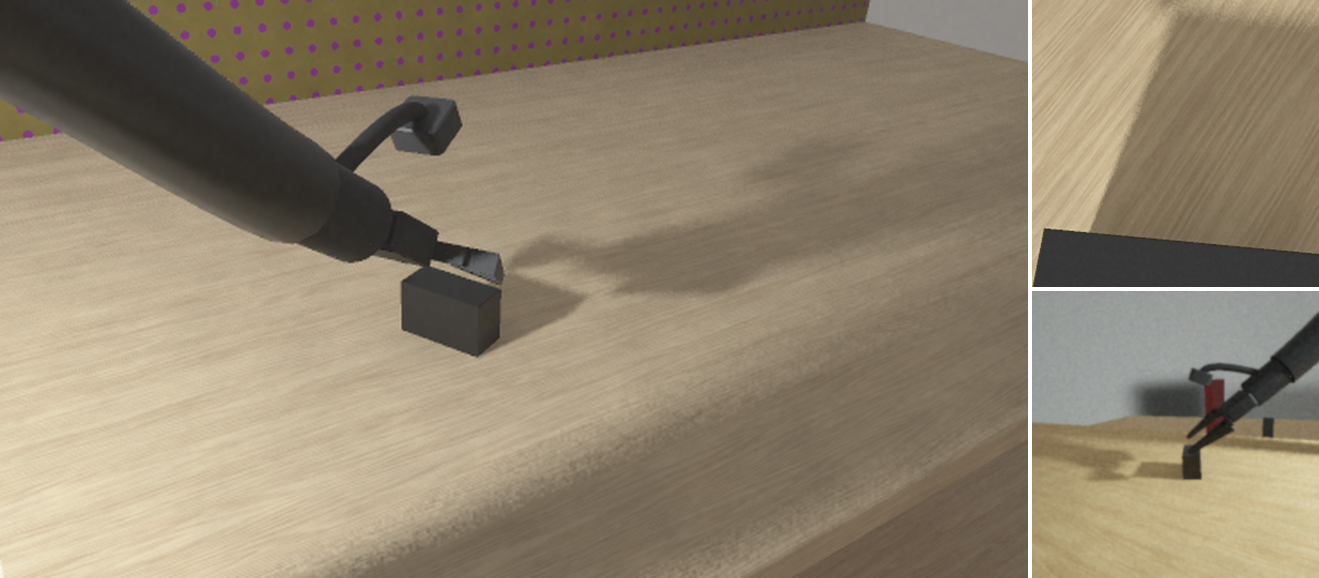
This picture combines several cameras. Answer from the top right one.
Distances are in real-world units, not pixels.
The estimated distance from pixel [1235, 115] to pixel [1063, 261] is 9.7 cm.
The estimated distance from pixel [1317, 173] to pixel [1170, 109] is 5.8 cm.
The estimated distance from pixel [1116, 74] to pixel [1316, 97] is 7.6 cm.
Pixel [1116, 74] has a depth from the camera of 21.1 cm.
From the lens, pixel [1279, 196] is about 19.1 cm away.
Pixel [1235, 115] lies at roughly 20.5 cm from the camera.
